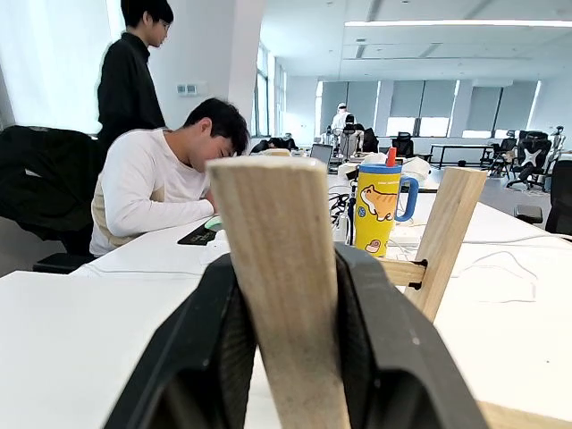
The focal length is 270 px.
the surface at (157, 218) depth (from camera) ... 28.8 inches
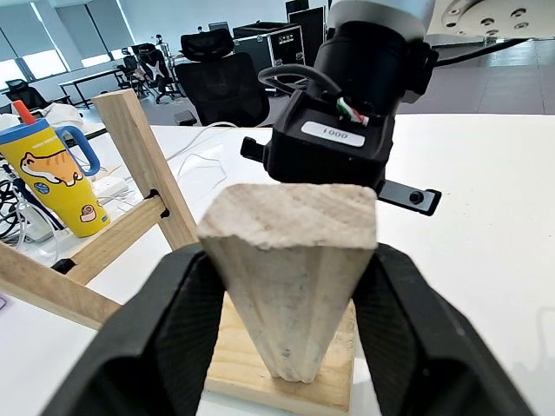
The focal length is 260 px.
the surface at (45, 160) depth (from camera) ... 17.5 inches
